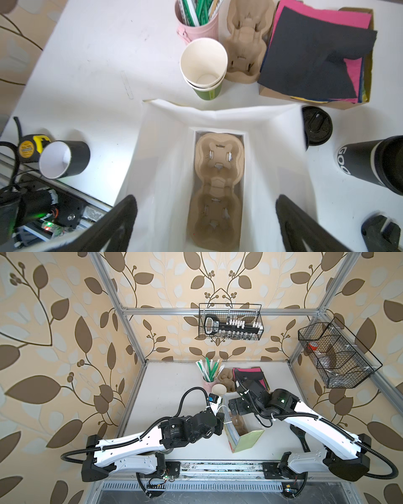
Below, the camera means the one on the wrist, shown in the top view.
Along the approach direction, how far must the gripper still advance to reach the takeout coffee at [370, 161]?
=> 11.9 centimeters.
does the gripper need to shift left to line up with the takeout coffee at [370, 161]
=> No.
